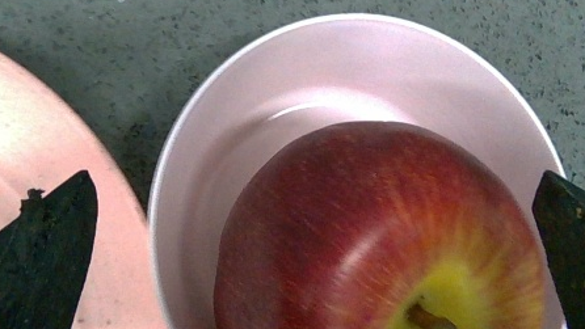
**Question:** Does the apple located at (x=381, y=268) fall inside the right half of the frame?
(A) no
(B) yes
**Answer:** B

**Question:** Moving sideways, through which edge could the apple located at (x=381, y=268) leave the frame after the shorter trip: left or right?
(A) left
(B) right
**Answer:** B

